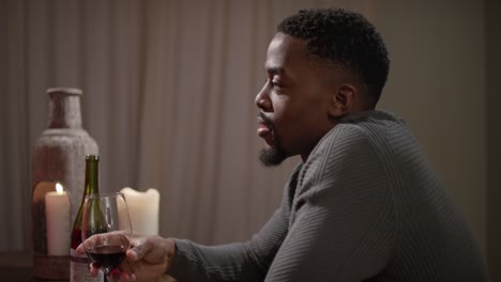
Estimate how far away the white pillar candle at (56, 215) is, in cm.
143.3
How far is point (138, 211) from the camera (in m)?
1.408
